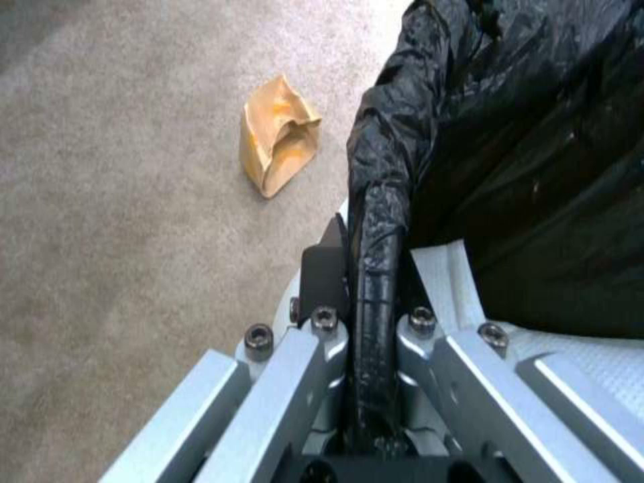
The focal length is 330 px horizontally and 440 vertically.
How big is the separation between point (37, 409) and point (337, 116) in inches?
23.59

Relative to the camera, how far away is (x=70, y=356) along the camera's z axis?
0.39 meters

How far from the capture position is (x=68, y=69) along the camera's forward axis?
22.09 inches

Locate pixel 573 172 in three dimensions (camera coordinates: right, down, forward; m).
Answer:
(0.139, -0.029, 0.181)

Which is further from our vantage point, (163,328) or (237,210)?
(237,210)

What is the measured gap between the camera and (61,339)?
0.40m

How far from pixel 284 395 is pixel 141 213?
0.50 meters

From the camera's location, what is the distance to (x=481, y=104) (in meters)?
0.15

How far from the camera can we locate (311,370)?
82 millimetres

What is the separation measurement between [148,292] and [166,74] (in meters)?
0.34

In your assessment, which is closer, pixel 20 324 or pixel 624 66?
pixel 624 66

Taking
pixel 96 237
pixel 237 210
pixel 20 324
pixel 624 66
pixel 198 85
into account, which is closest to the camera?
pixel 624 66

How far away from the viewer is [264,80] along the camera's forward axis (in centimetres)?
69.0

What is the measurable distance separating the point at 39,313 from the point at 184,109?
33.0 centimetres

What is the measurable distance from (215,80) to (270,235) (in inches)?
11.16

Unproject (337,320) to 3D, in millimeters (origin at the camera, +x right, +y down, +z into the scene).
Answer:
(5, 18, 100)

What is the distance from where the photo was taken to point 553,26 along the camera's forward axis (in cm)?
14.8

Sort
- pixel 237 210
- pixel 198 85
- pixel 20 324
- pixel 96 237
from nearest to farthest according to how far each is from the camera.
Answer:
pixel 20 324, pixel 96 237, pixel 237 210, pixel 198 85

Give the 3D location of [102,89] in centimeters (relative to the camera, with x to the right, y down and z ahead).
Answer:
(-37.6, -19.6, 56.4)

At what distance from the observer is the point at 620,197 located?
0.17 metres

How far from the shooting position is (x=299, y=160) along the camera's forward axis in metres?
0.61

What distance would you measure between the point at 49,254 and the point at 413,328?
50.9 cm

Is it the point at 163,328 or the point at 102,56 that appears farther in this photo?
the point at 102,56
